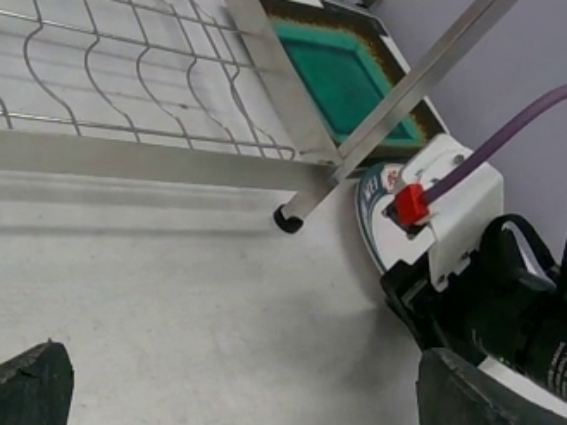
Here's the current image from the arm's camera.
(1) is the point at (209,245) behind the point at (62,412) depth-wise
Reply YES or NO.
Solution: YES
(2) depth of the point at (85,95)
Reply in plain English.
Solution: The point at (85,95) sits 47.6 centimeters from the camera.
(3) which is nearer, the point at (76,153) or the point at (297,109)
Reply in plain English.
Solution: Between the point at (76,153) and the point at (297,109), the one that comes first in depth is the point at (76,153).
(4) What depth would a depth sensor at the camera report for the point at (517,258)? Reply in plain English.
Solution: The point at (517,258) lies at roughly 39.7 centimeters from the camera.
